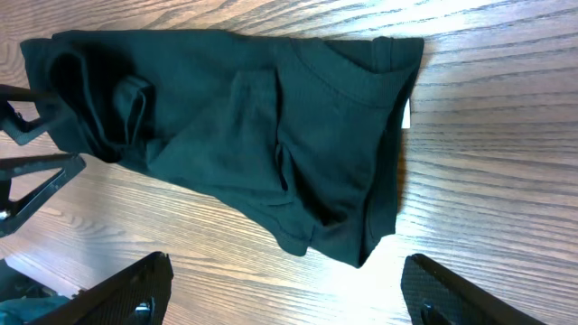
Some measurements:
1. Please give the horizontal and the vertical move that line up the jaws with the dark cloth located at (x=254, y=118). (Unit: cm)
left by 2.7, then up by 0.4
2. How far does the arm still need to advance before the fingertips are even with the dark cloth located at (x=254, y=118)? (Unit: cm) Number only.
15.6
